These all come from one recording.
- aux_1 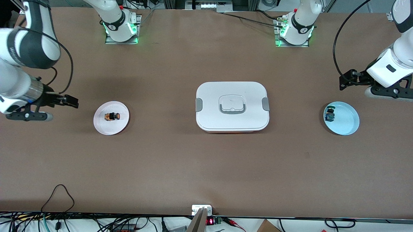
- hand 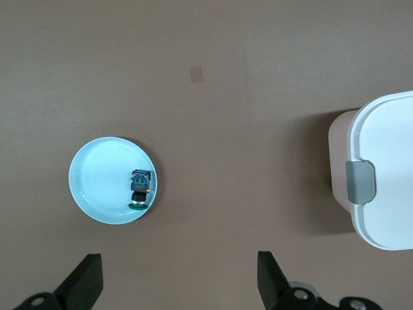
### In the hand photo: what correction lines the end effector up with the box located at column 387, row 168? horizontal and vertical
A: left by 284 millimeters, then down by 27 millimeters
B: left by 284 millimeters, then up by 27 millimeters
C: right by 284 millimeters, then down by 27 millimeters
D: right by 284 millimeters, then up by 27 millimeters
D

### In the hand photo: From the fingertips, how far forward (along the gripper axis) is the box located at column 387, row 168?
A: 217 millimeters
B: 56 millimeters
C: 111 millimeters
A

